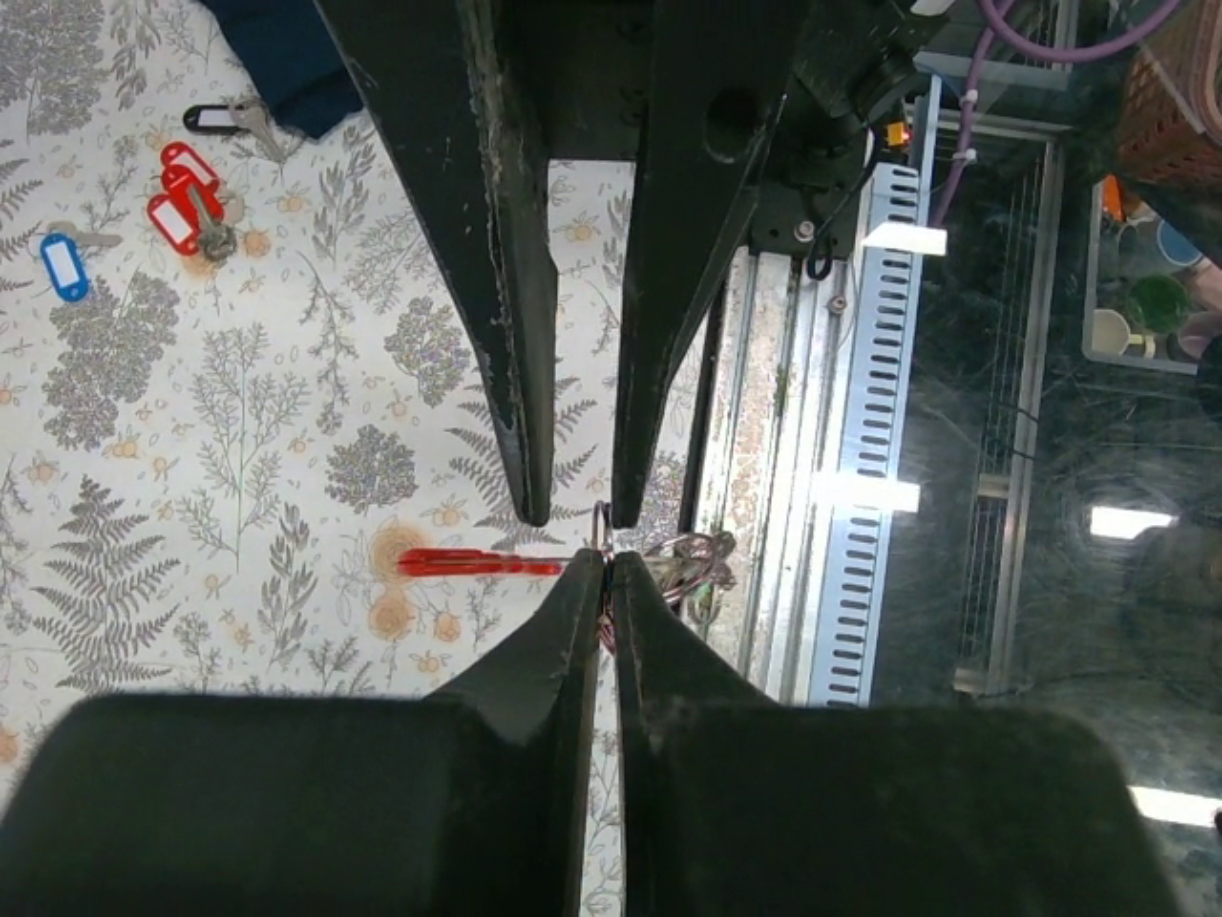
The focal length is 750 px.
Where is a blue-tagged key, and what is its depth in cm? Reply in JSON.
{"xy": [62, 256], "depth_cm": 51.1}
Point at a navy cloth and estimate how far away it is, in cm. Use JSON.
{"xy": [281, 42], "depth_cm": 49.9}
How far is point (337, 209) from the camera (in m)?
0.51
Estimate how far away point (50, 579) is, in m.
0.49
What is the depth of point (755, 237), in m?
0.50
